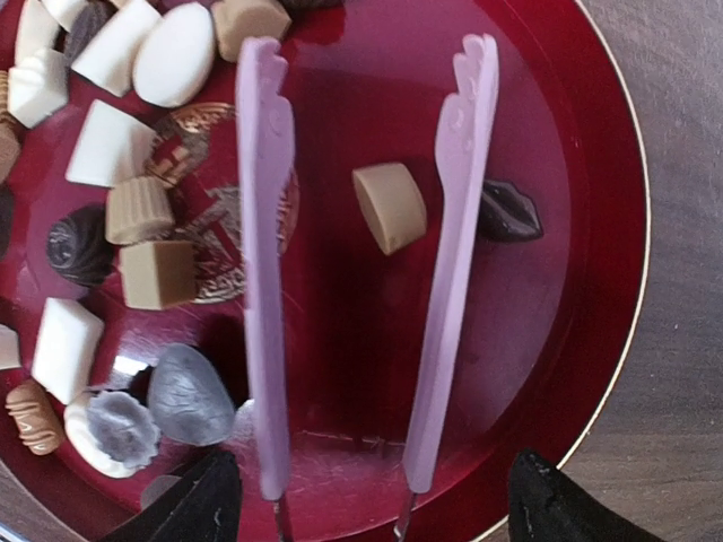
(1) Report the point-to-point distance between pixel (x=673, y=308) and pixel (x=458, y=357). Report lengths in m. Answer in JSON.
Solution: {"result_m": 0.107}
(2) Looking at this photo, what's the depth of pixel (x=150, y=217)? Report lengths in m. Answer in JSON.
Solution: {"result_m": 0.104}
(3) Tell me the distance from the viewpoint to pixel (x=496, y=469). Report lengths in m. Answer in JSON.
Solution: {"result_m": 0.122}
